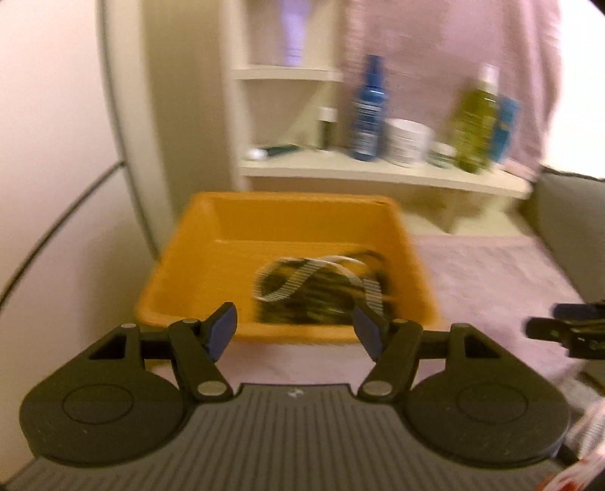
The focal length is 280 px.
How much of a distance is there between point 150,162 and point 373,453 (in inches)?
18.63

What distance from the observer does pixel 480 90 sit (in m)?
0.310

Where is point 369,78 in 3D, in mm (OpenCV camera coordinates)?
(96, -206, 313)

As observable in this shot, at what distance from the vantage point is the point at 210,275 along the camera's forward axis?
1.104 ft

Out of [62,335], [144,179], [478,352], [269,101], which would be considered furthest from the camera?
[144,179]

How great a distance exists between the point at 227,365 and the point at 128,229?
31.7 centimetres

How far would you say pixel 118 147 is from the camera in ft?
1.235

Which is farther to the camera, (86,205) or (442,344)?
(86,205)

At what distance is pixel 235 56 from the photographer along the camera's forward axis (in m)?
0.273

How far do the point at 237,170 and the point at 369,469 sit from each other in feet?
1.183

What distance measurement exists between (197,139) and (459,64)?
0.434 meters

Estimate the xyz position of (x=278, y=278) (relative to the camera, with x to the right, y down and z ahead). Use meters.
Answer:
(-0.018, 0.044, 0.309)

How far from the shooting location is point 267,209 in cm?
35.5

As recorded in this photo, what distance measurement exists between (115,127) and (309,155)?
31.1cm

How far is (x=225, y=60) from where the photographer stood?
265mm

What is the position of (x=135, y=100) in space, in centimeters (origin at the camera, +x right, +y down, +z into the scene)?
(-23.7, -20.5, 33.5)

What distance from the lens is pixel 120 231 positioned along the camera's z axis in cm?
40.5

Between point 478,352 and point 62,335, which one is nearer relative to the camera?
point 478,352

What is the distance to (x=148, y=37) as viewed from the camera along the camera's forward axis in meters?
0.296

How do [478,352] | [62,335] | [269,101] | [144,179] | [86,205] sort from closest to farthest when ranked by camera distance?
[478,352] → [62,335] → [86,205] → [269,101] → [144,179]

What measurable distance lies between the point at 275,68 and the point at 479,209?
0.468 m

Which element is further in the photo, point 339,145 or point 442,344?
point 339,145

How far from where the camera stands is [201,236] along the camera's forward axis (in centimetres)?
33.8
